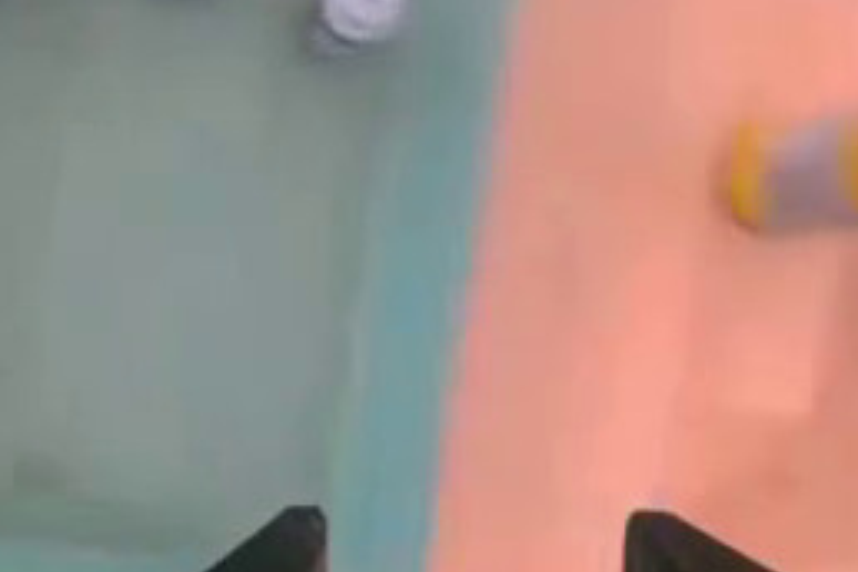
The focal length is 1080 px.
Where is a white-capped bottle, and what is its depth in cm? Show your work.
Position in the image: (360, 14)
Endpoints: (317, 8), (404, 8)
Size in pixels = 404 - 317 = 87 px
Actual size ~ 2.1 cm
Distance = focal length * actual size / size in pixels = 1080 * 2.1 / 87 = 26.1 cm
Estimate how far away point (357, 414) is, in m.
0.310
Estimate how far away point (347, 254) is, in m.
0.304
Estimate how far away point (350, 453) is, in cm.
31.1
